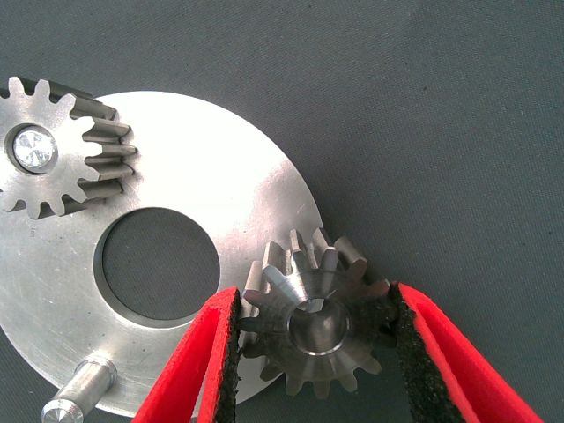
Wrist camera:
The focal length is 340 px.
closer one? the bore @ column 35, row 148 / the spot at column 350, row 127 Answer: the bore @ column 35, row 148
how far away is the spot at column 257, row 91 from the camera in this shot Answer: 13.0 cm
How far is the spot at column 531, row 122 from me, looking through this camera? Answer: 13.7 cm
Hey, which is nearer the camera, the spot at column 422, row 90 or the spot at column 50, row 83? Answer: the spot at column 50, row 83
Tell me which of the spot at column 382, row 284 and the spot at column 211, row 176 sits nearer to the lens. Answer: the spot at column 382, row 284
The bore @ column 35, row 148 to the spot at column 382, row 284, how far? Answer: 10.7 cm
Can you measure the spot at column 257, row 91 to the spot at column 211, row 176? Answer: 3.7 cm
